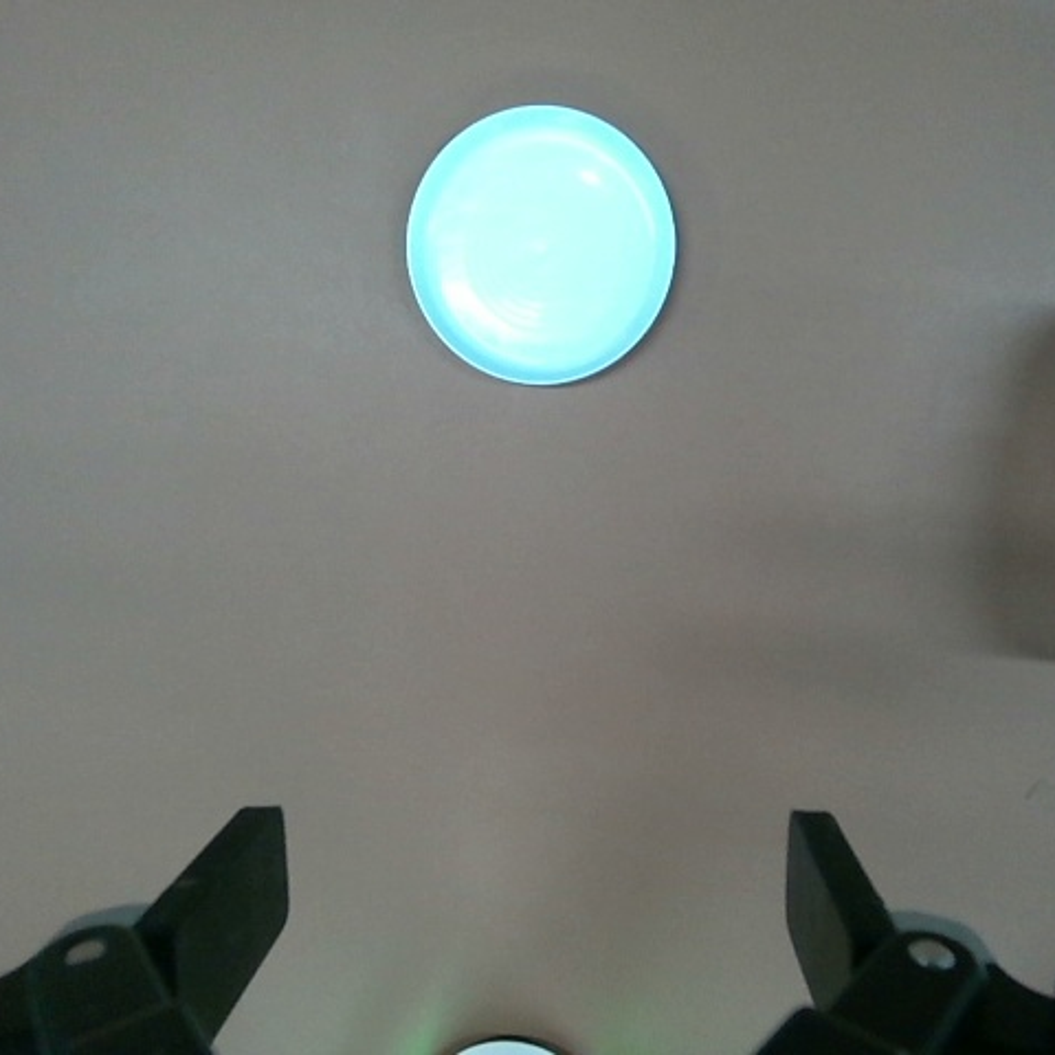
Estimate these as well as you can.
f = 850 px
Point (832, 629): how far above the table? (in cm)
0.0

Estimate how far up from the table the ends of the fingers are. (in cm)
47.5

